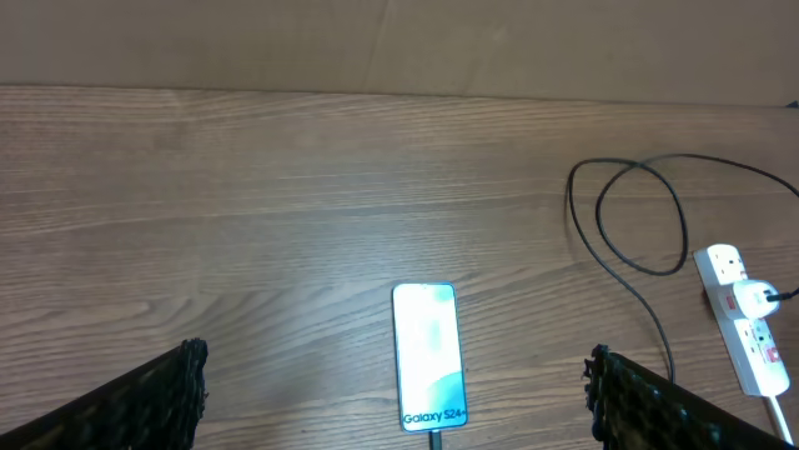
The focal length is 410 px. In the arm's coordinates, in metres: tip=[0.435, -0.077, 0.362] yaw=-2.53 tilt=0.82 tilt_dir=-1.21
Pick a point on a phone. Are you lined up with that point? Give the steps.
Phone: at (431, 380)
Going straight down, the gripper lands at: (309, 366)
Gap right in the image ≈ 0.133 m
Gap up in the image ≈ -0.014 m
Image right, in the arm's axes = (cos(yaw), sin(yaw)) = (cos(-2.53), sin(-2.53)) = (-0.819, -0.574)
Image up, in the arm's axes = (-sin(yaw), cos(yaw)) = (0.574, -0.819)
Move = gap right * image right + gap up * image up = 0.133 * (-0.819, -0.574) + (-0.014) * (0.574, -0.819) = (-0.117, -0.065) m
New position = tip + move = (0.435, -0.077) + (-0.117, -0.065) = (0.318, -0.142) m
Length of the move = sqrt((-0.117)^2 + (-0.065)^2) = 0.134 m
Lined up (within 0.02 m)? 0.134 >= 0.02, so no
